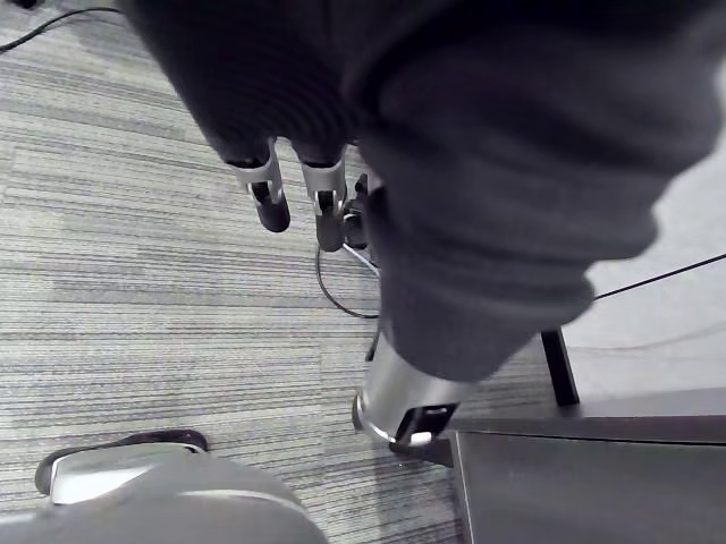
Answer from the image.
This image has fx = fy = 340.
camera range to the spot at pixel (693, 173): 582 mm
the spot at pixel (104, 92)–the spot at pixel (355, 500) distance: 809 mm
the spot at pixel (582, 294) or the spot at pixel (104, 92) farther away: The spot at pixel (104, 92)
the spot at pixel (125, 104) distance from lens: 597 mm
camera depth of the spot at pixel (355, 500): 562 mm
